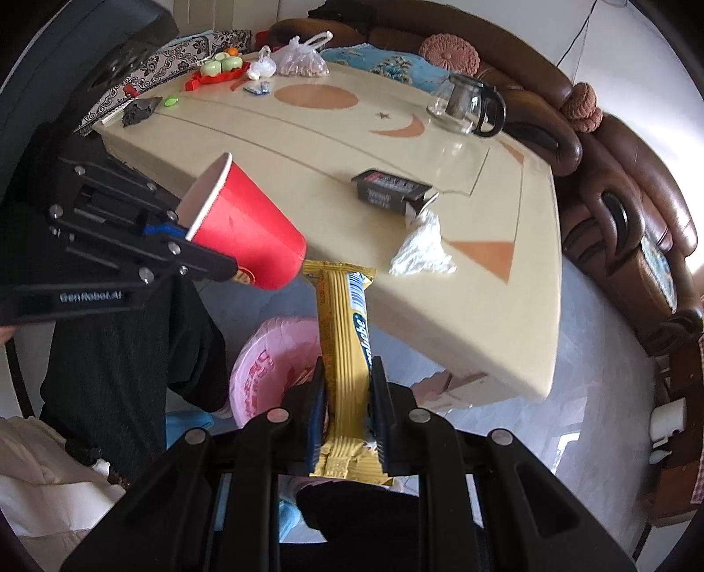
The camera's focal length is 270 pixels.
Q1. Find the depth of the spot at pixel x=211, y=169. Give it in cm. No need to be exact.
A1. 16

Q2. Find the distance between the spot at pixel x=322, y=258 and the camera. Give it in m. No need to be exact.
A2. 0.30

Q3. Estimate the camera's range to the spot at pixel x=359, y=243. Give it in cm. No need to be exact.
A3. 31

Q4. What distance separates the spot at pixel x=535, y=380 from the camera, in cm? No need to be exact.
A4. 27

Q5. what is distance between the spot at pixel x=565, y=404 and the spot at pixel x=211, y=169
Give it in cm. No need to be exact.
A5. 123

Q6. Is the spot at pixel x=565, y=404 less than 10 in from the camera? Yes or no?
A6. no

